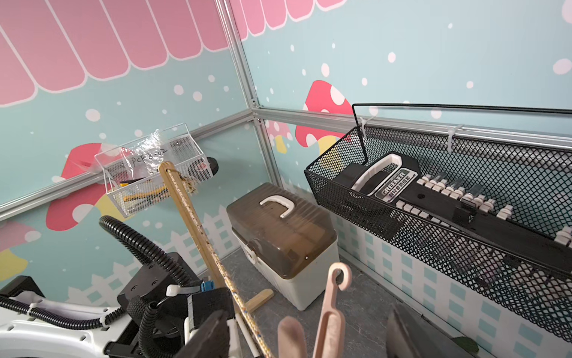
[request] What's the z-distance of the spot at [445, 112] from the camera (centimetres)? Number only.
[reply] 38.5
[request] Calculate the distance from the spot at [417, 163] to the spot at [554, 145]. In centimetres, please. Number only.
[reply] 15.9
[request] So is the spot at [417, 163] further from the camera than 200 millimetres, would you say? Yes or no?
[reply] Yes.
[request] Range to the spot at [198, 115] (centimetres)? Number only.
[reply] 86.5
